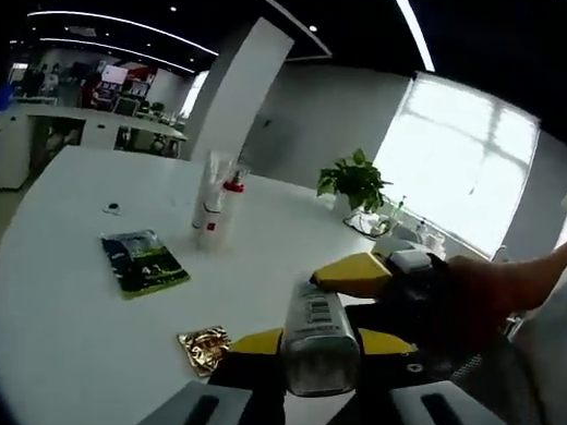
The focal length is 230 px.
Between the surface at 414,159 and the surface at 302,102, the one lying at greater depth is the surface at 302,102.
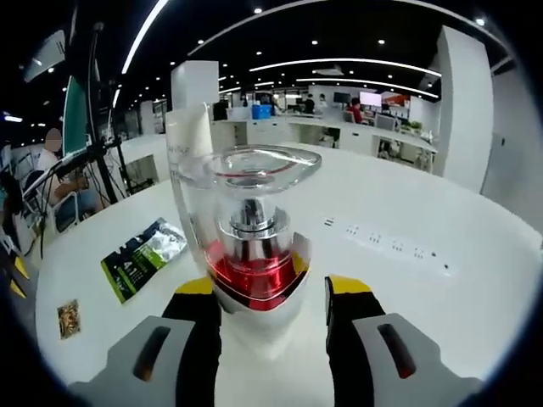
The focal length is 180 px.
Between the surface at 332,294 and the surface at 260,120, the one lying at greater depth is the surface at 260,120.
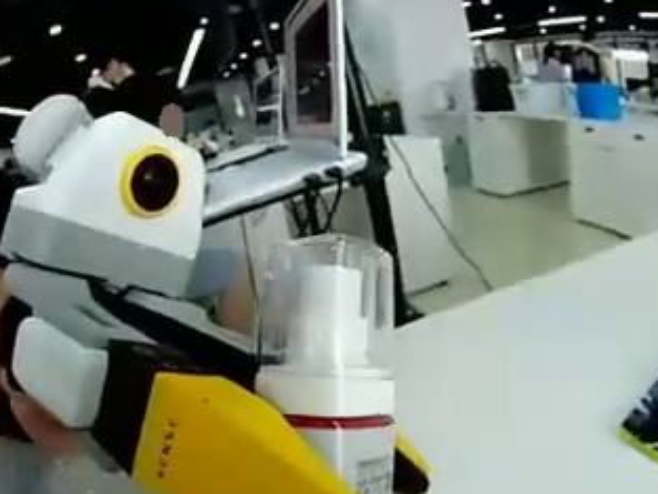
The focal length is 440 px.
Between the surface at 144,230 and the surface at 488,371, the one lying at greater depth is the surface at 488,371.
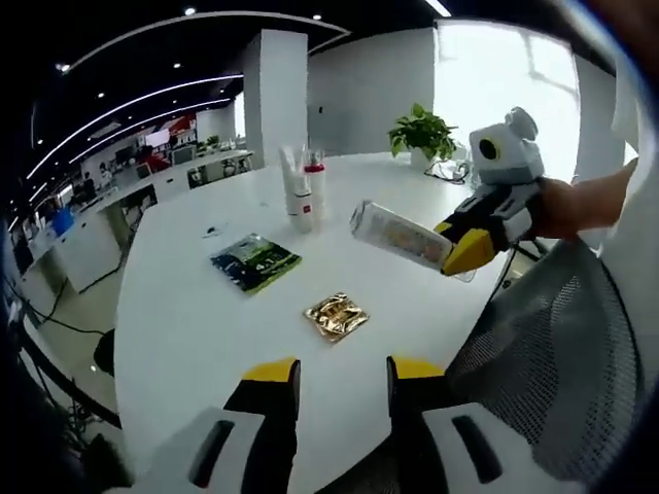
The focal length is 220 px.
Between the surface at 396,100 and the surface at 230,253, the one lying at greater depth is the surface at 396,100.
